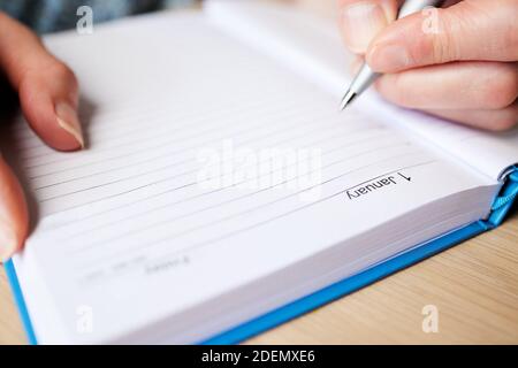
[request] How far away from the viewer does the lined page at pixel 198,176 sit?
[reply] Around 247 mm
